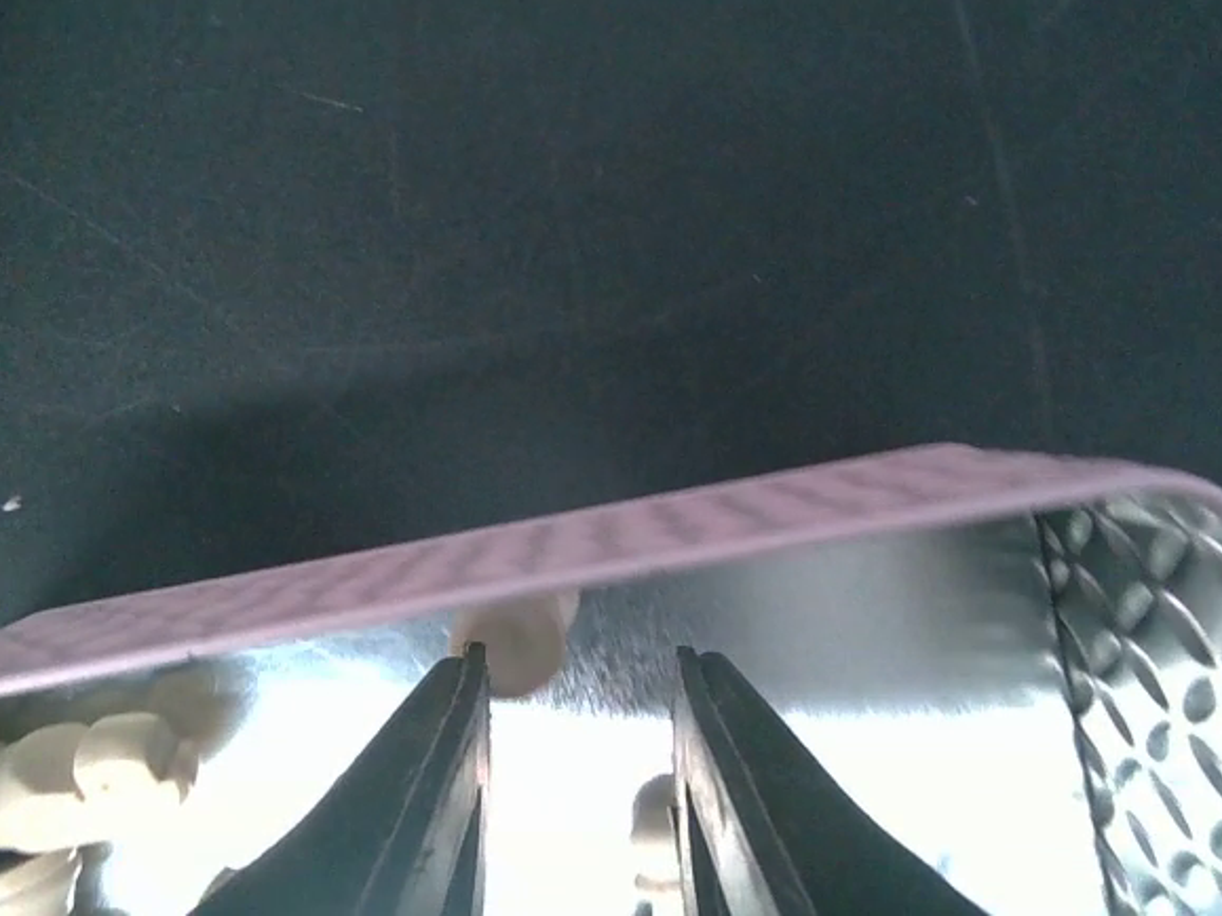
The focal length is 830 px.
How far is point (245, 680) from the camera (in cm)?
12.9
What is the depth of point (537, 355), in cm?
13.2
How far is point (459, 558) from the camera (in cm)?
11.3
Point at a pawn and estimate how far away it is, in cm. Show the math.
Pixel: (74, 784)
Endpoints: (32, 733), (56, 851)
Size in the image = √((56 − 32)² + (851 − 733)²) = 120 px
Physical size ≈ 1.7 cm
Depth = focal length × physical size / size in the image = 830 × 1.7 / 120 = 11.8 cm
